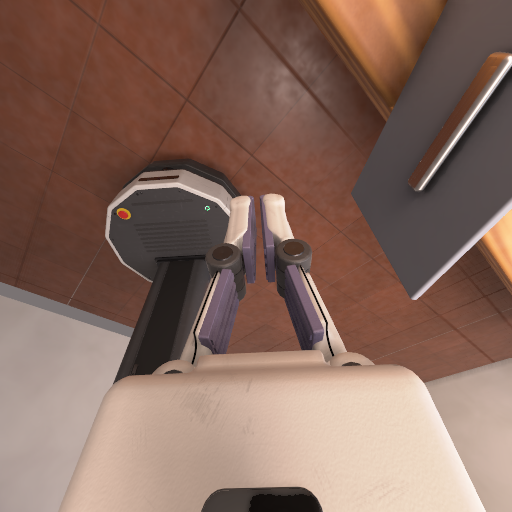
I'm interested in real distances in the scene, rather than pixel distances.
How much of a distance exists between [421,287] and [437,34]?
0.703 feet

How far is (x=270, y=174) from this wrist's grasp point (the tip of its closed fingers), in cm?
99.3

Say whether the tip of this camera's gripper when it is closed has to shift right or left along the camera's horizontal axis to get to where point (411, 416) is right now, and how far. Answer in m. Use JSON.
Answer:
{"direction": "right", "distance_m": 0.028}

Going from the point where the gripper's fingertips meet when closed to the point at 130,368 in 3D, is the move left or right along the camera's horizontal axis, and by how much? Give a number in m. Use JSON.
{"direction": "left", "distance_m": 0.363}

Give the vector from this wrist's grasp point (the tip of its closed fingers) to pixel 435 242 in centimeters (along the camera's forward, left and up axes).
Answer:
(4.9, -13.2, -0.5)

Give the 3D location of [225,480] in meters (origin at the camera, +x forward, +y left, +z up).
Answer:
(0.042, 0.005, -0.038)

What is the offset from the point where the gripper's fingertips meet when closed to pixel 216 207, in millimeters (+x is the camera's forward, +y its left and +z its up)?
(749, 142, 157)

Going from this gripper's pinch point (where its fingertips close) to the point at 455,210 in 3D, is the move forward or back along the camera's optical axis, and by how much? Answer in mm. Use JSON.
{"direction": "forward", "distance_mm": 36}

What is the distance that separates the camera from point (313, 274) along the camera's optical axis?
4.947ft

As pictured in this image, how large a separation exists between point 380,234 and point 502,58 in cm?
14.3

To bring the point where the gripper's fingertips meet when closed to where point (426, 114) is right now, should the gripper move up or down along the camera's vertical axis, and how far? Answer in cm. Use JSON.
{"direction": "up", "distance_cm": 10.5}

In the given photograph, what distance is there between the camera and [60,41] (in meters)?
0.77

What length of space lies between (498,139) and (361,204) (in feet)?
0.48

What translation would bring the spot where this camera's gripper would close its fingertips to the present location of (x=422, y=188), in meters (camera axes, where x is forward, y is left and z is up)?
(0.063, -0.131, 0.038)

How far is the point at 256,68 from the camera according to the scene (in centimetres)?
81.7

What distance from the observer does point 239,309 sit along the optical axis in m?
1.75

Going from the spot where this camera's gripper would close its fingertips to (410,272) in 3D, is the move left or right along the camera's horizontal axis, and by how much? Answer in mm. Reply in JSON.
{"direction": "right", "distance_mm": 126}

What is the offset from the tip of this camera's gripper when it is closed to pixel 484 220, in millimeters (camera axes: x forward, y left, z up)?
(16, -138, 6)

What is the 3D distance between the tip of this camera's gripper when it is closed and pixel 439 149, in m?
0.15

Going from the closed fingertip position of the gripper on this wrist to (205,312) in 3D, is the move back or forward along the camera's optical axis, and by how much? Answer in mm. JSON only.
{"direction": "back", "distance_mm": 52}
